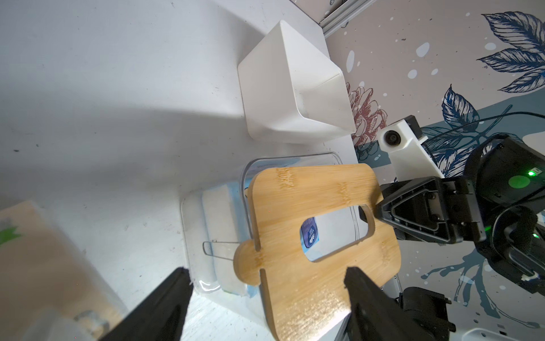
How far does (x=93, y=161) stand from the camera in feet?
0.52

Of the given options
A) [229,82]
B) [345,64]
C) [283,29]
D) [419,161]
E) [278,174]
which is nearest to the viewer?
[278,174]

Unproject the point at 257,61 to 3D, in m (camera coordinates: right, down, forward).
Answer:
(-0.016, -0.139, 0.272)

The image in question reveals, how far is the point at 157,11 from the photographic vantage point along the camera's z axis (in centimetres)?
22.7

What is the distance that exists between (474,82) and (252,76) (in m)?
0.61

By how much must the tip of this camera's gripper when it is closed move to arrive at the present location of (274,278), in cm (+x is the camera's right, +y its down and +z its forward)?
(0.3, 1.5, 2.4)

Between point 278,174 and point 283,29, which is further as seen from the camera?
point 283,29

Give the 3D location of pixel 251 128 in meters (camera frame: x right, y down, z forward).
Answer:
(-0.026, -0.054, 0.289)

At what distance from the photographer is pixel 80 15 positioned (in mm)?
172

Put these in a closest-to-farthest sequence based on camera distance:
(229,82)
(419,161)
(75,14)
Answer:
1. (75,14)
2. (419,161)
3. (229,82)

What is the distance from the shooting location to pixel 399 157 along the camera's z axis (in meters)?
0.25

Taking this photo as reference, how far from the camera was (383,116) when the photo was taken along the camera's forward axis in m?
0.65

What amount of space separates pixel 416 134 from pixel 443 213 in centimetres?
9.3

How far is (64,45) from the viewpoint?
15.9 centimetres

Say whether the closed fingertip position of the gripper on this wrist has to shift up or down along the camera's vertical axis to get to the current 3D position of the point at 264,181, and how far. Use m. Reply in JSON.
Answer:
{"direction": "up", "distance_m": 0.041}

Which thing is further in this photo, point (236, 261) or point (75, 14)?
point (75, 14)

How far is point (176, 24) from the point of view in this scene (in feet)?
0.79

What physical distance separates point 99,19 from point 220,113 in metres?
0.14

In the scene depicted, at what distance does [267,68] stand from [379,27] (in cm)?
58.5

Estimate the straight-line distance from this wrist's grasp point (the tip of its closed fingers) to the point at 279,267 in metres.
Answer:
0.03

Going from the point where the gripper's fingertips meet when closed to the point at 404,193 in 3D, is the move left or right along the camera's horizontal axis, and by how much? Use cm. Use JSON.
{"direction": "right", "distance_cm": 14.2}

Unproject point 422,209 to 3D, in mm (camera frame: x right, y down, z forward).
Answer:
(166, 43, 207)

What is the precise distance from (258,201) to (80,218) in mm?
139

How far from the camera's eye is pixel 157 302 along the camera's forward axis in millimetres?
72

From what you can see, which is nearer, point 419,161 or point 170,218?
point 170,218

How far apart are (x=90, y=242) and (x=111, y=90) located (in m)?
0.12

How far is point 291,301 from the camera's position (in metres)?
0.12
